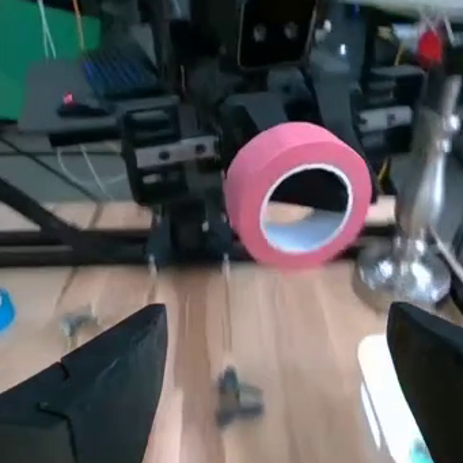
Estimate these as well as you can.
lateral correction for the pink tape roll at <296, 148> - Right.
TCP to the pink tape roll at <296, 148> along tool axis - 8 centimeters.
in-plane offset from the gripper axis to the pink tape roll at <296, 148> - 1 centimeter to the right, 3 centimeters up.
